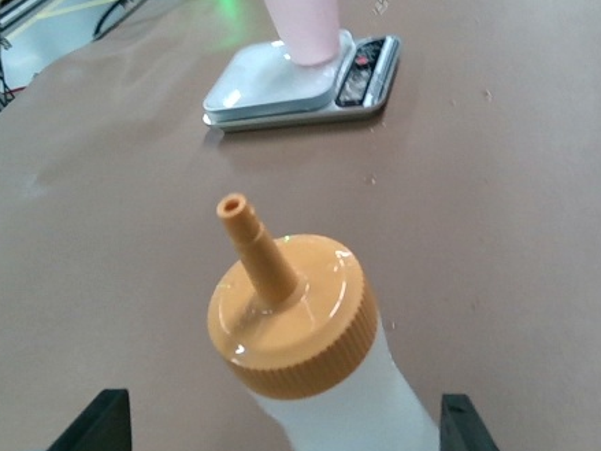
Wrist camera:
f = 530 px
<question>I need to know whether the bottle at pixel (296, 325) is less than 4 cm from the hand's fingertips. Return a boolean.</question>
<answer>true</answer>
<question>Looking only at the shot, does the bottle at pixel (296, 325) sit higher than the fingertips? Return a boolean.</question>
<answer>true</answer>
